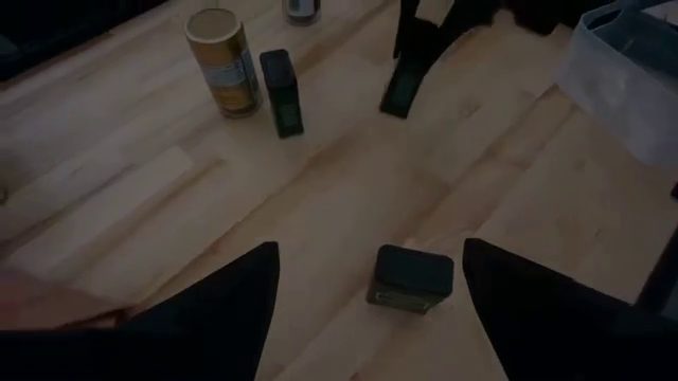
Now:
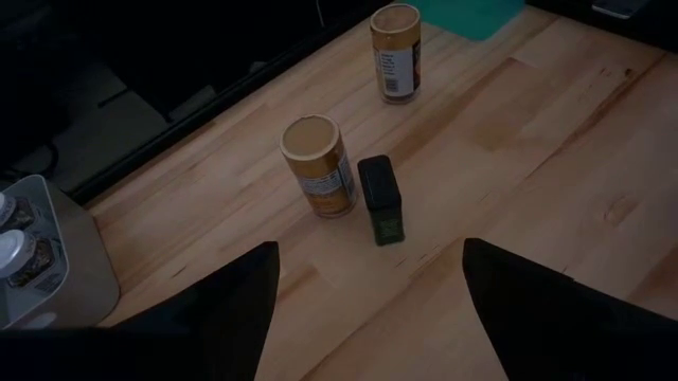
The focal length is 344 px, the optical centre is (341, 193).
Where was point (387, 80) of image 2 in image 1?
[290, 0]
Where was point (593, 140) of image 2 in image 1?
[457, 60]
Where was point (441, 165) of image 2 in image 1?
[337, 76]
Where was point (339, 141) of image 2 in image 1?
[241, 30]
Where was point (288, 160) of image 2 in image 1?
[192, 43]
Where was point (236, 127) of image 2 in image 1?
[136, 39]
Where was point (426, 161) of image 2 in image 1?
[324, 73]
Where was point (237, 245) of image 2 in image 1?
[141, 144]
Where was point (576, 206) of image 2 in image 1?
[441, 107]
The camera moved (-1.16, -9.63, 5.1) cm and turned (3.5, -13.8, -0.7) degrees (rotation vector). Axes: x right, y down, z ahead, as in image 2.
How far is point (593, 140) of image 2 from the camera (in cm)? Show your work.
Same point in image 1: (457, 60)
Lens distortion: small
Corrected for the turn = (457, 60) rotated by (-3.5, 13.8, 0.7) degrees = (557, 71)
Parallax in y = 71 - 140 = -69 px
Pixels from centre = 71 - 193 = -122 px
Depth = (focal length * move down - pixels from centre * move ahead) / parallax = (344 * (-9.63) - (-122) * 5.1) / (-69) = (-3312.72 - (-622.2)) / (-69) = -2690.52 / (-69) = 39.0 cm
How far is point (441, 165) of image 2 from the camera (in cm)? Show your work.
Same point in image 1: (337, 76)
Lens distortion: small
Corrected for the turn = (337, 76) rotated by (-3.5, 13.8, 0.7) degrees = (422, 97)
Parallax in y = 97 - 165 = -68 px
Pixels from centre = 97 - 193 = -96 px
Depth = (focal length * move down - pixels from centre * move ahead) / parallax = (344 * (-9.63) - (-96) * 5.1) / (-68) = (-3312.72 - (-489.6)) / (-68) = -2823.12 / (-68) = 41.5 cm
